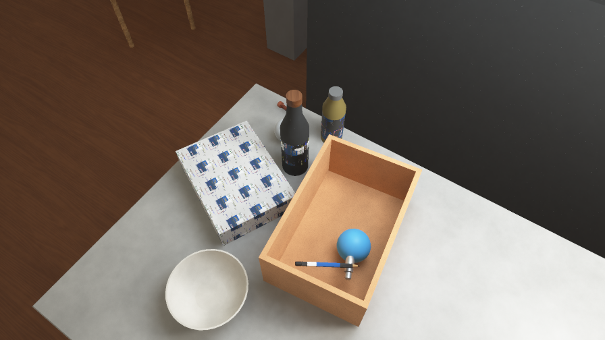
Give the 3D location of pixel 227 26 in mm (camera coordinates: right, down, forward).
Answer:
(-462, -889, 2656)

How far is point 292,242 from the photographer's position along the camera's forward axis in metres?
0.880

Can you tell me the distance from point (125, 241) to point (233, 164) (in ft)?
0.887

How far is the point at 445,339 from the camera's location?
780mm

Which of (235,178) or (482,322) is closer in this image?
(482,322)

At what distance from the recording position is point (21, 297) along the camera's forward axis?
1727 mm

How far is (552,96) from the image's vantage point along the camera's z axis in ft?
3.187

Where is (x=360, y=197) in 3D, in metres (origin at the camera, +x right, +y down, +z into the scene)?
(0.128, 0.060, 0.940)

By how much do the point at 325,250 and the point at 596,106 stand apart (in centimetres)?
66.6

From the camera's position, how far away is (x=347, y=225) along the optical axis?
2.960ft

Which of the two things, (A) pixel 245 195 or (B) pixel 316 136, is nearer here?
(A) pixel 245 195

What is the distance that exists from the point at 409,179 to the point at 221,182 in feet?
1.272

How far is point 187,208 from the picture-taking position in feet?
3.041

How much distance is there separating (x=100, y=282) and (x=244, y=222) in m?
0.303

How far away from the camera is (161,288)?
2.723ft

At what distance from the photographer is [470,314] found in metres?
0.805

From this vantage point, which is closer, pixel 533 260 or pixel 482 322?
pixel 482 322
